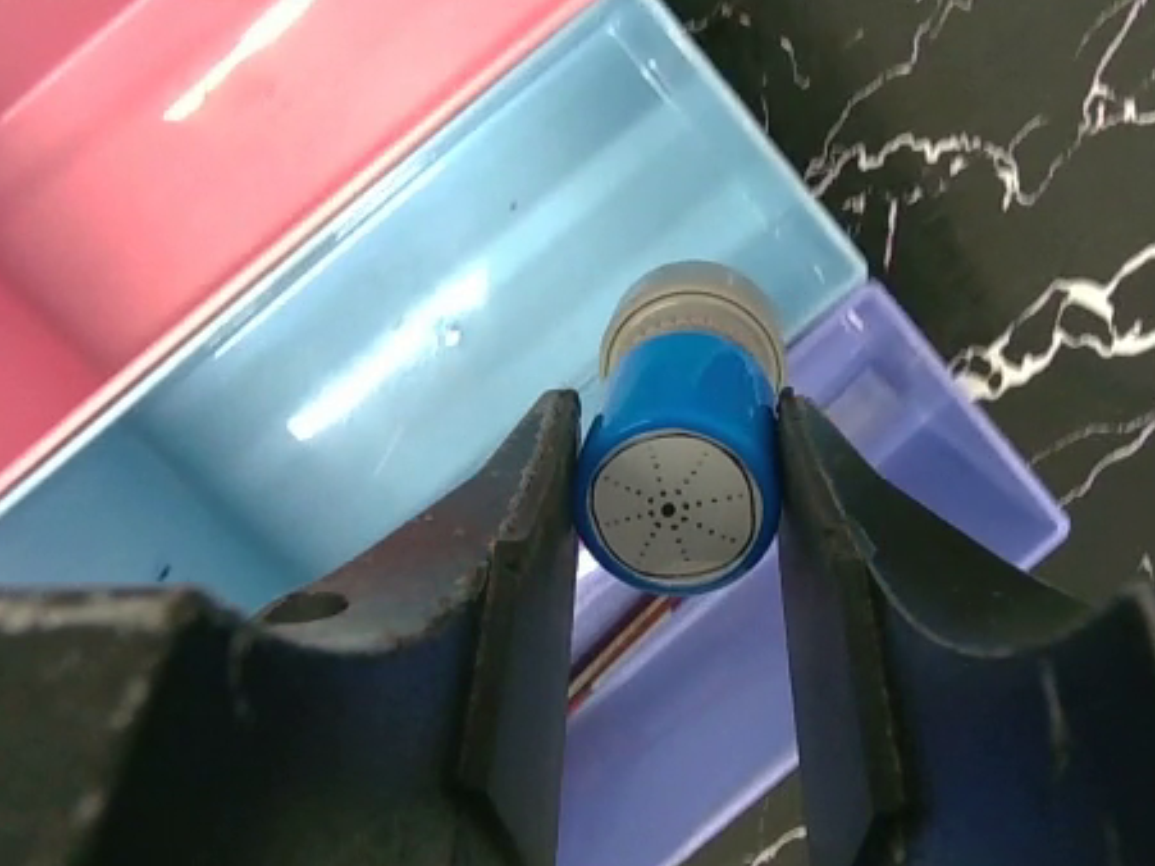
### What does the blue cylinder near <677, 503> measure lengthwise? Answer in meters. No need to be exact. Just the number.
0.04

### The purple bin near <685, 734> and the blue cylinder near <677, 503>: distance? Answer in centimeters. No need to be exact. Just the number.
15

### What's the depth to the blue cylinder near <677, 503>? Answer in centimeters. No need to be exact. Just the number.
13

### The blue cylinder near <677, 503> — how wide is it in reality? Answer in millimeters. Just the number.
24

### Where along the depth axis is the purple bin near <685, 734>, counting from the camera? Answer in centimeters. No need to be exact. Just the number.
24

